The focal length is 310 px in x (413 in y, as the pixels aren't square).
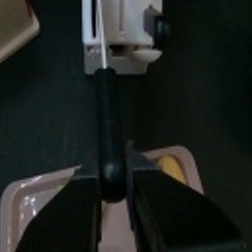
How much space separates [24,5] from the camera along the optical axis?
322mm

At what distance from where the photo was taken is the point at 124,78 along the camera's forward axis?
0.362 metres

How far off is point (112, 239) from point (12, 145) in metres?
0.134

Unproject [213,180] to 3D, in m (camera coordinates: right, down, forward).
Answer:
(0.097, 0.045, 0.347)

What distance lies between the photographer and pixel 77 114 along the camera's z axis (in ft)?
1.146

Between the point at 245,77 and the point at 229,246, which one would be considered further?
the point at 245,77

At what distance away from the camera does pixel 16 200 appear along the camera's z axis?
31.7 centimetres

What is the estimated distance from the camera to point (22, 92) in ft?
1.145

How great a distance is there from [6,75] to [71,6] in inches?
3.98

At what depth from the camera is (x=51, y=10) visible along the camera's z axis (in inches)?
14.66

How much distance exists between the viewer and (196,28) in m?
0.383

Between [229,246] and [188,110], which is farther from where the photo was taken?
[188,110]

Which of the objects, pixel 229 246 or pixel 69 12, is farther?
pixel 69 12

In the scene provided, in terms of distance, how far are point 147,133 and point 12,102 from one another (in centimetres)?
15.7

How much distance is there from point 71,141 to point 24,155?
2.09 inches

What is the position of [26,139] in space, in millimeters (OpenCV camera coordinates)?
(-112, 12, 339)

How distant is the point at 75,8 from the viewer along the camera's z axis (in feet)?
1.232
